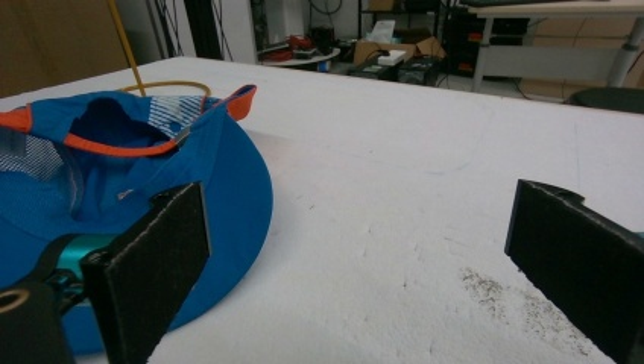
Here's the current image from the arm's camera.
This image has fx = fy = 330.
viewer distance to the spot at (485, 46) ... 62.7 inches.
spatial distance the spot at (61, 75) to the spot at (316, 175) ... 74.6 inches.
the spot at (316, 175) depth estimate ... 10.0 inches.
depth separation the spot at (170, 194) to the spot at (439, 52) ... 93.3 inches.
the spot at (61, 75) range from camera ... 62.3 inches.
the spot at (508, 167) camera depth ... 9.9 inches.
